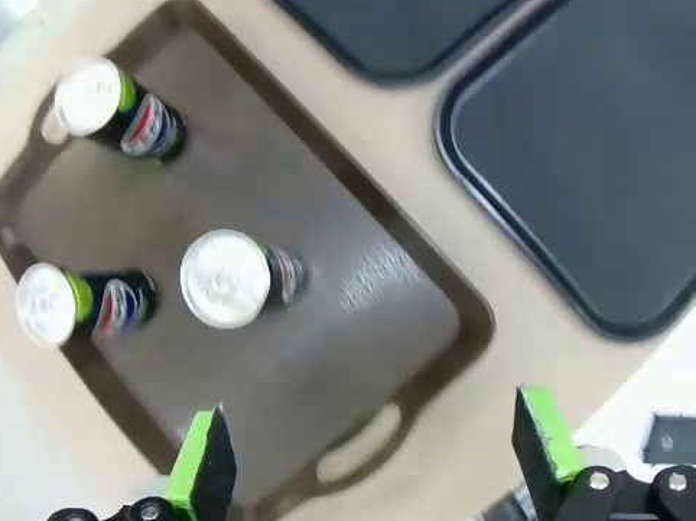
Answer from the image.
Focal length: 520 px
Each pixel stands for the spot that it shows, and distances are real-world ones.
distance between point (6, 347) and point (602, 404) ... 537 millimetres
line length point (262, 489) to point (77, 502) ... 197 millimetres
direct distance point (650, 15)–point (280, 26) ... 326 millimetres
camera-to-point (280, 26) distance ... 405 millimetres
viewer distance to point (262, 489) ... 398 millimetres
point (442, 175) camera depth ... 390 millimetres
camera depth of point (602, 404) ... 376 millimetres
